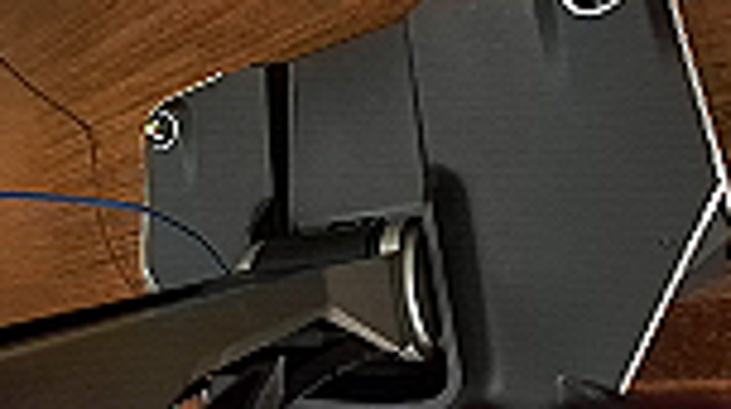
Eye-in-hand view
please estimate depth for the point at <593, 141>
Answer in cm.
38.4 centimetres
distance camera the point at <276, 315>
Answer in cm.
22.9 centimetres
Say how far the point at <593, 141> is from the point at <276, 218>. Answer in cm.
34.6 centimetres
